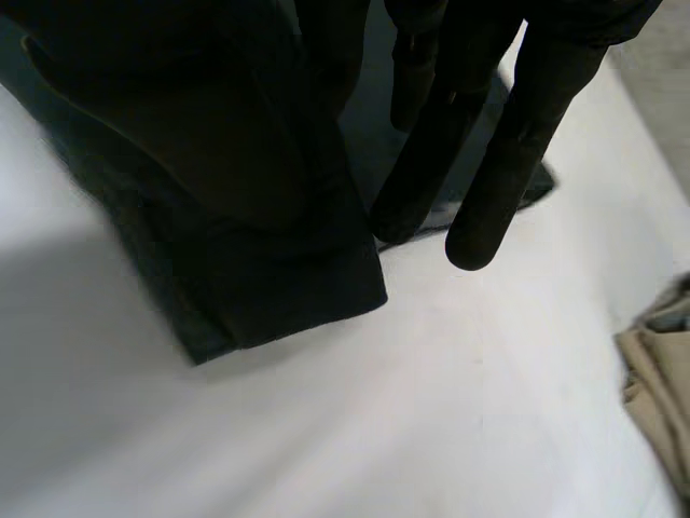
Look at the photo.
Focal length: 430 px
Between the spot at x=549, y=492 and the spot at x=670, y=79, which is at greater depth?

The spot at x=670, y=79

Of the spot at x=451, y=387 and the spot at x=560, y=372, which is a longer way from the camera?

The spot at x=560, y=372

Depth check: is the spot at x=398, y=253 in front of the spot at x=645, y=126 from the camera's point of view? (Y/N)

Y

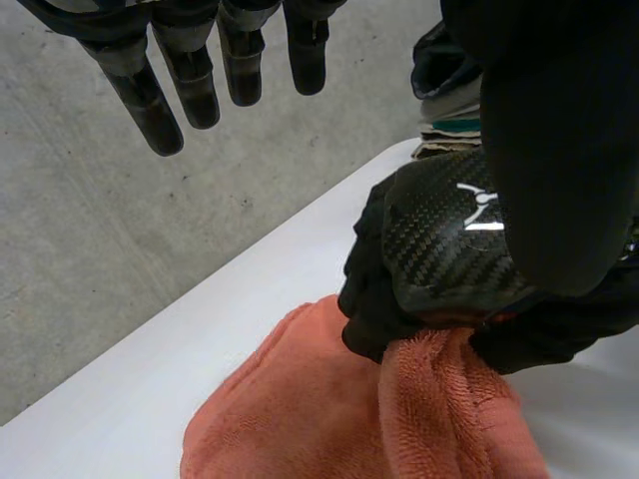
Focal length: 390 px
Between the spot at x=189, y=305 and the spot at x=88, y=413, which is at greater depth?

The spot at x=189, y=305

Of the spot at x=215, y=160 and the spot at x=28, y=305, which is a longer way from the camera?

The spot at x=215, y=160

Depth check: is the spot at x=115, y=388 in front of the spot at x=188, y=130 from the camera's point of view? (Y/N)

Y

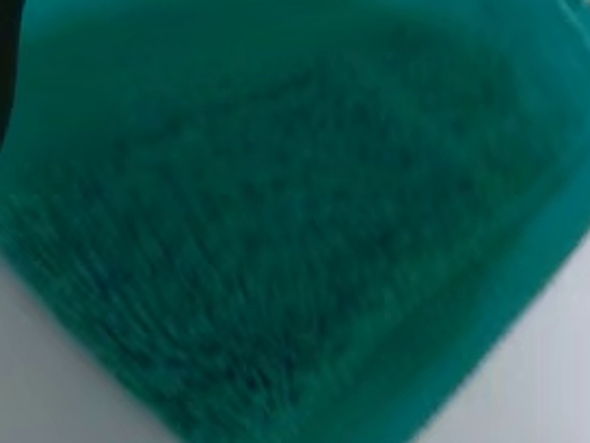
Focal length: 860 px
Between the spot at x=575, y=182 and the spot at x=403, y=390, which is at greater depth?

The spot at x=575, y=182

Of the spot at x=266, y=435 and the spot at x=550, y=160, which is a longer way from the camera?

The spot at x=550, y=160

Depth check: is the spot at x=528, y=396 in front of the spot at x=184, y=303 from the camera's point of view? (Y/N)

N

